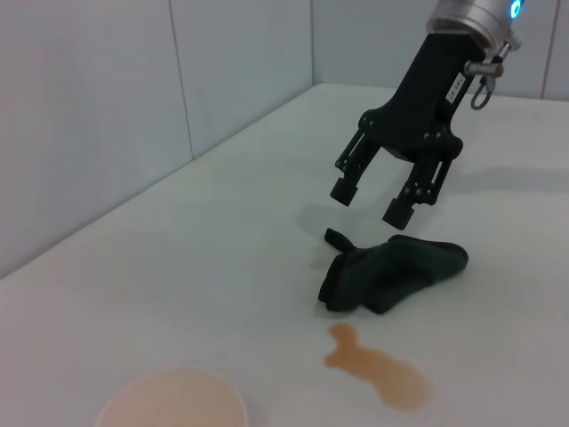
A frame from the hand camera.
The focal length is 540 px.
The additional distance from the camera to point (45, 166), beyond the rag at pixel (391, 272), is 3.3 inches.
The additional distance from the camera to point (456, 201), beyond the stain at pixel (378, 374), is 8.6 inches.
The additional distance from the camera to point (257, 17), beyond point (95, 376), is 16.0 inches.
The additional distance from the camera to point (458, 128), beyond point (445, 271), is 13.0 inches.
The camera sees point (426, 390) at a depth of 14.6 inches.
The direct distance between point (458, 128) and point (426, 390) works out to 20.4 inches.
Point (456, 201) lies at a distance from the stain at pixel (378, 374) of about 11.1 inches.
